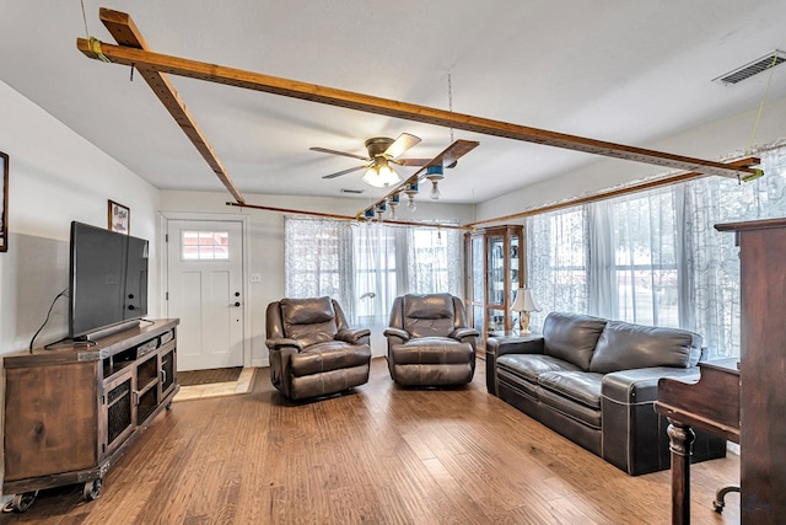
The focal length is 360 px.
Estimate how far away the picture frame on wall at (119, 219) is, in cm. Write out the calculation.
Edges: (108, 199), (129, 234)
Physical size ~ 38.4 cm
Apparent size = sqrt((129 - 108)**2 + (234 - 199)**2) = 41 px
Depth = focal length * physical size / apparent size = 360 * 38.4 / 41 = 337.2 cm
